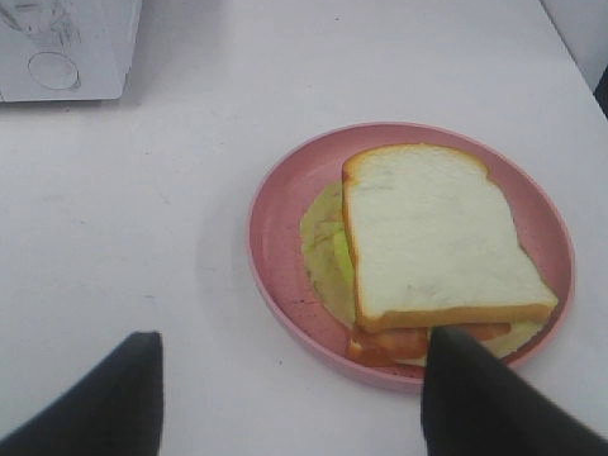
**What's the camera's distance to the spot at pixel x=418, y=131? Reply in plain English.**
It's roughly 47.3 cm from the lens.

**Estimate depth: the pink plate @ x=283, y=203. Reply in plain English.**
Around 44.4 cm.

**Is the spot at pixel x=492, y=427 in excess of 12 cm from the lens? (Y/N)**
N

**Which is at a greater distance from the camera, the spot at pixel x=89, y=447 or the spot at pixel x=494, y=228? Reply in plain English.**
The spot at pixel x=494, y=228 is further.

